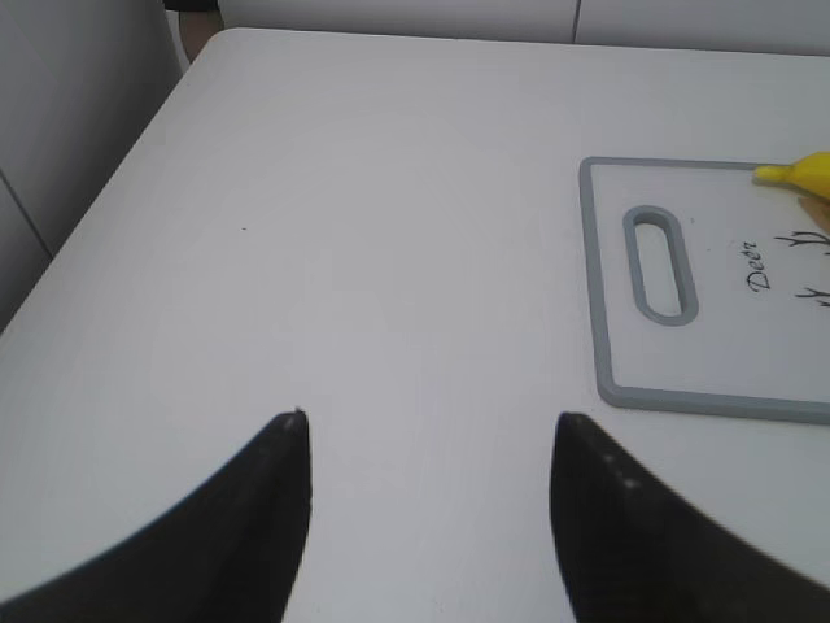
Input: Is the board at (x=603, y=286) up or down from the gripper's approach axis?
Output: Down
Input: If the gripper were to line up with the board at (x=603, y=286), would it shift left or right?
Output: right
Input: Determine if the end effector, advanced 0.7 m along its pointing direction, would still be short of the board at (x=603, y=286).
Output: No
